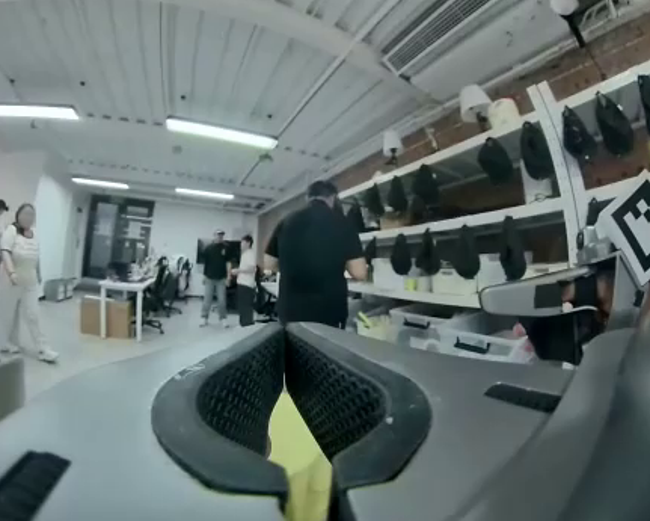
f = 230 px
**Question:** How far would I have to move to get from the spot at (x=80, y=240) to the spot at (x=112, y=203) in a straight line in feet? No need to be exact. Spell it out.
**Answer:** four feet

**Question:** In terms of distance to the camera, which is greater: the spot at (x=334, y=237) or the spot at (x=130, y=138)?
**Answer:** the spot at (x=130, y=138)

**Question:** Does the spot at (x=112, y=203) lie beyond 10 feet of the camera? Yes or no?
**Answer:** yes

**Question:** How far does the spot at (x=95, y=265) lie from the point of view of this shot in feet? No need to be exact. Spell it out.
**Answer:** thirteen feet

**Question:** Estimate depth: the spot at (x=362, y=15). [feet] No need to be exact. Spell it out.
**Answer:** four feet

